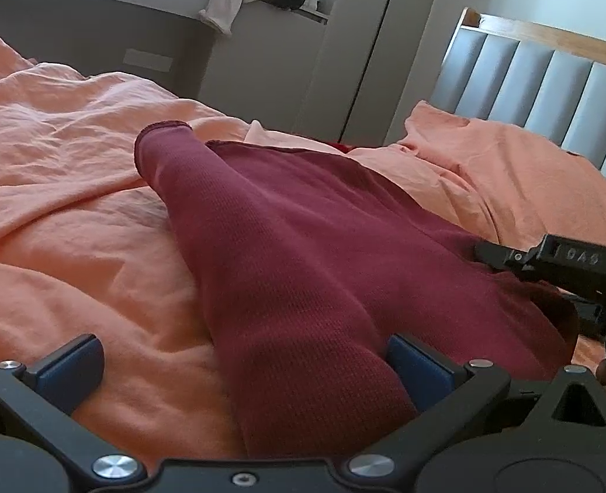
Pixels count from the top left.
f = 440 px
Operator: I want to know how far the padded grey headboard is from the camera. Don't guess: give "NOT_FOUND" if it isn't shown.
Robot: approximately 1.06m
